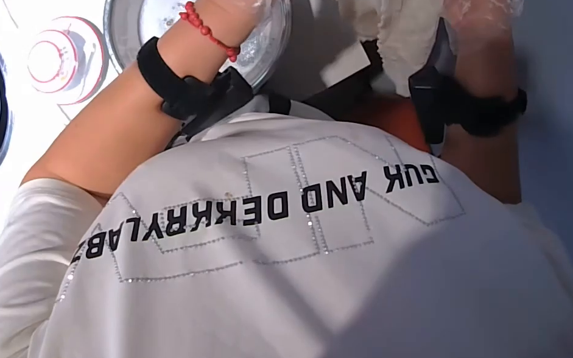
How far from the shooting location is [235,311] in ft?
0.523

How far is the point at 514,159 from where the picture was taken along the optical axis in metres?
0.314

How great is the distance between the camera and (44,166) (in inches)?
9.77

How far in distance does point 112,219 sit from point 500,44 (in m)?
0.296

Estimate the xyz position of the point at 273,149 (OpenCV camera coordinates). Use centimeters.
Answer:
(-0.7, -1.7, 21.6)

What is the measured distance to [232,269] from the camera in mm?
171

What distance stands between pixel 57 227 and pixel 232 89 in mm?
180

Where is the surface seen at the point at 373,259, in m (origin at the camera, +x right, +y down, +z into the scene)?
(0.043, 0.040, 0.177)

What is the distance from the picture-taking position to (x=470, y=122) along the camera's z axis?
0.308 meters

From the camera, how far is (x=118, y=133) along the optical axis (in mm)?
257

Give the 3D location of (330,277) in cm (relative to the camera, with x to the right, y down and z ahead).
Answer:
(2.2, 4.6, 17.2)

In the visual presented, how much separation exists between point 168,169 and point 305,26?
18.85 inches

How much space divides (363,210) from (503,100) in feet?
0.597

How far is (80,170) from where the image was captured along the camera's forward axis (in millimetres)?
255

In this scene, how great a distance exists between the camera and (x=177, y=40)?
0.248 meters

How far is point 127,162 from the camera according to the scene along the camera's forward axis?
26.6 cm
